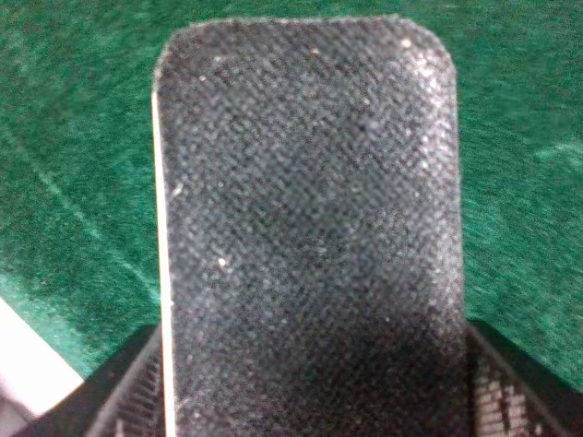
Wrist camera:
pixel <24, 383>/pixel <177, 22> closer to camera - Pixel <177, 22>
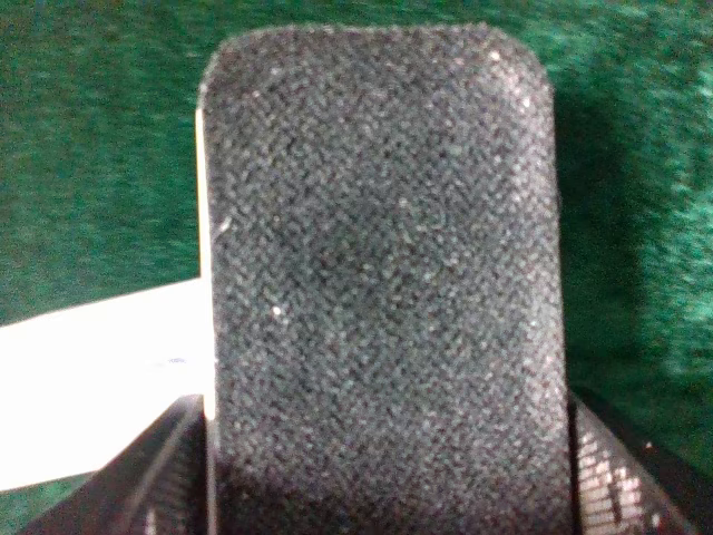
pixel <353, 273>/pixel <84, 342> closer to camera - Pixel <353, 273>
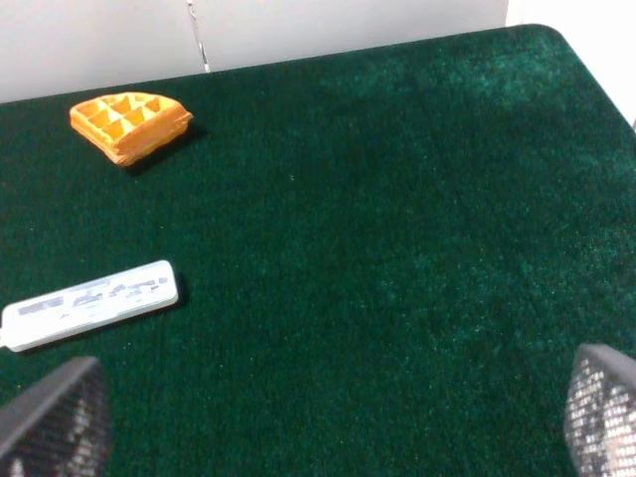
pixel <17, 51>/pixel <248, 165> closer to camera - Pixel <248, 165>
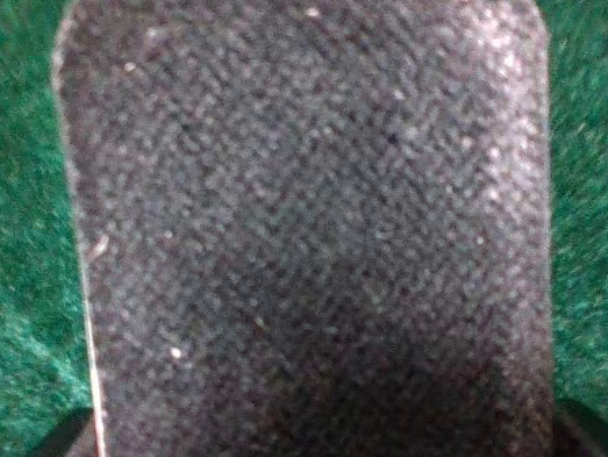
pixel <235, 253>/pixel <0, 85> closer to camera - Pixel <235, 253>
